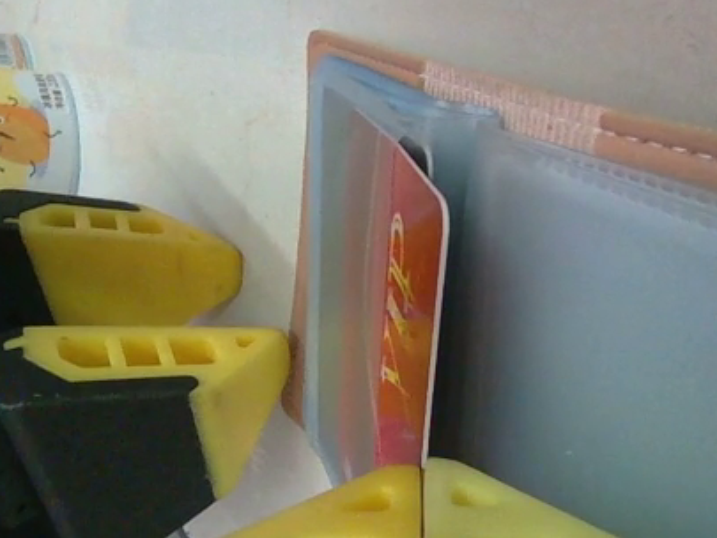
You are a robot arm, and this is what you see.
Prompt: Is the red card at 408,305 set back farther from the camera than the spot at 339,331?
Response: No.

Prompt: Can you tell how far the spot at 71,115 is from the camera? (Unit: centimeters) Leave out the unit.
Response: 34.5

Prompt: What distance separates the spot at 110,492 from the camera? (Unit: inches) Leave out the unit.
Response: 6.1

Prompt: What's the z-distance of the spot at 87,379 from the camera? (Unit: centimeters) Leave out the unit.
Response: 14.9

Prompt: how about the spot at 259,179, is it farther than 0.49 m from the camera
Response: No.

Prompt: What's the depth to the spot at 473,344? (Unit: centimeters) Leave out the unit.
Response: 13.4

